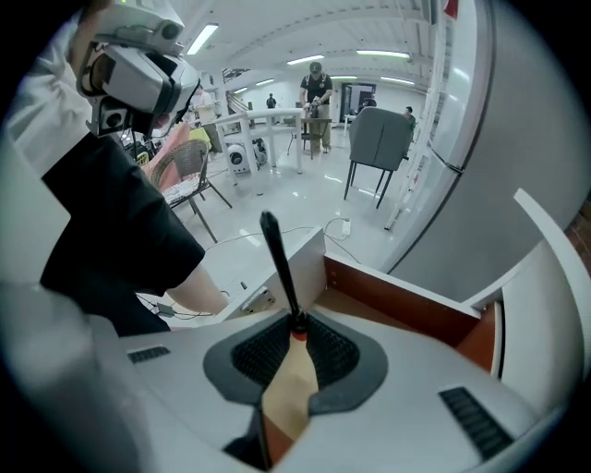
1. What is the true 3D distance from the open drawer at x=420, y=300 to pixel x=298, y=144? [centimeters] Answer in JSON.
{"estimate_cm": 193.1}
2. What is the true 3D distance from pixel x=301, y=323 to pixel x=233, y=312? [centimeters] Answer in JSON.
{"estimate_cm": 8.6}
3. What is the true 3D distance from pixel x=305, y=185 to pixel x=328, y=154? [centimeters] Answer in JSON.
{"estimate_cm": 134.9}
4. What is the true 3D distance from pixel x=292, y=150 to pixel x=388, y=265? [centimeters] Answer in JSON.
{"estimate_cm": 274.9}
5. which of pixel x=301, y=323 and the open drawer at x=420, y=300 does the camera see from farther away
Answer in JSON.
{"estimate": "open drawer at x=420, y=300"}
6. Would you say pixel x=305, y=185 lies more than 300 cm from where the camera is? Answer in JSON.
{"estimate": false}
